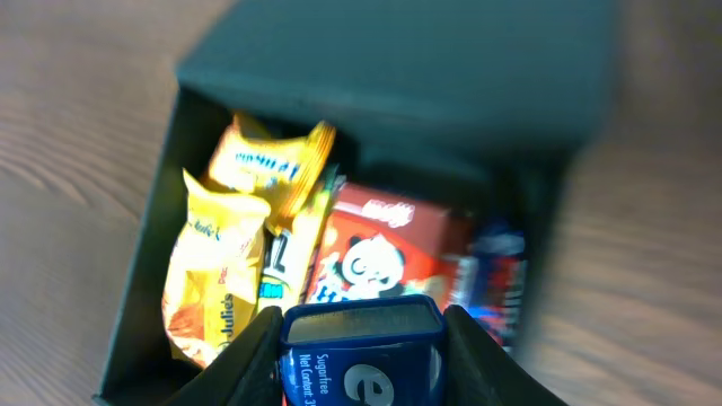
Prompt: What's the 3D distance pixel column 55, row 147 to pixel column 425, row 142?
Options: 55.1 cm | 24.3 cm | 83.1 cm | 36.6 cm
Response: 36.6 cm

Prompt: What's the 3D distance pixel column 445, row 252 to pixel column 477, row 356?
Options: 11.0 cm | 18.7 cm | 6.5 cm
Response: 11.0 cm

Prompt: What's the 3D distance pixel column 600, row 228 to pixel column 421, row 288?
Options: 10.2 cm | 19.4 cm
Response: 10.2 cm

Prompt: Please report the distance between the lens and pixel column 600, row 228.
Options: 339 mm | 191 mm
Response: 191 mm

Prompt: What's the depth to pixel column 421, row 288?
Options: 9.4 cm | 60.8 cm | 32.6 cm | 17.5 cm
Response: 17.5 cm

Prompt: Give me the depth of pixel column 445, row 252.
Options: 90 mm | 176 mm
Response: 176 mm

